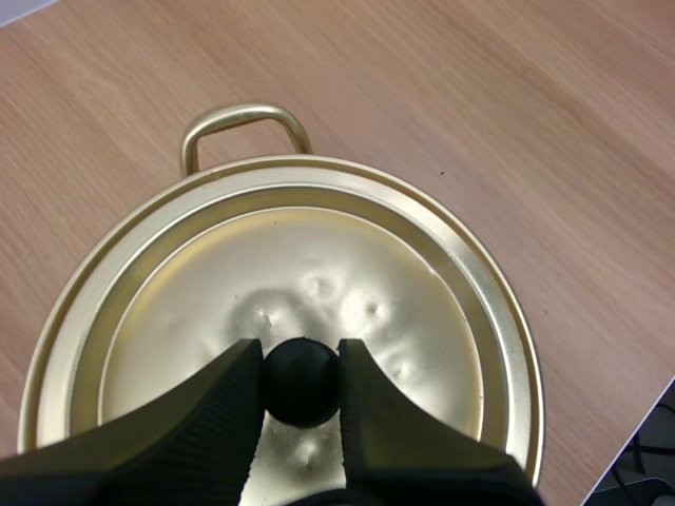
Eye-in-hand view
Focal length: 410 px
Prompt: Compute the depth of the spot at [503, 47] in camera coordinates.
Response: Approx. 30.4 centimetres.

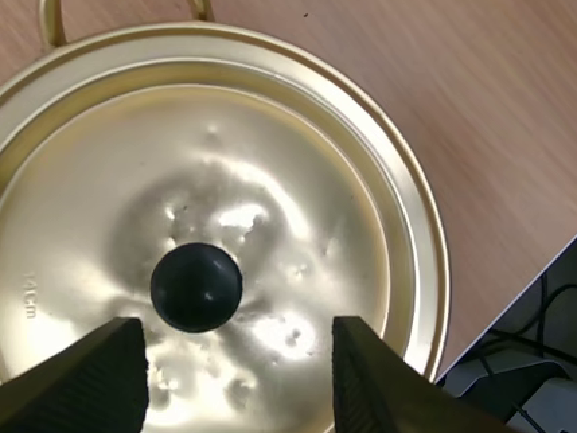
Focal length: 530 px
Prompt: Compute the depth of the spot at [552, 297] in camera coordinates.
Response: Approx. 102.5 centimetres.

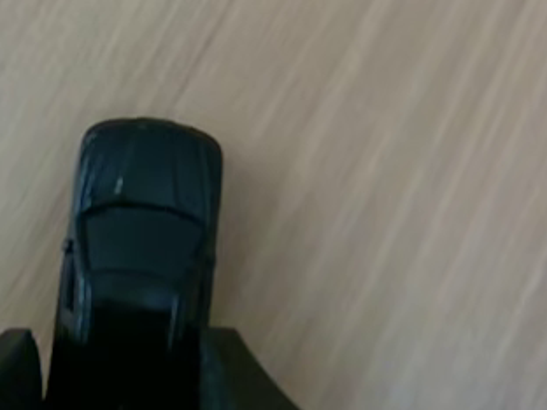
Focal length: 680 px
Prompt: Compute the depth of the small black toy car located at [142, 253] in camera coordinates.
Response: Approx. 10.9 centimetres.

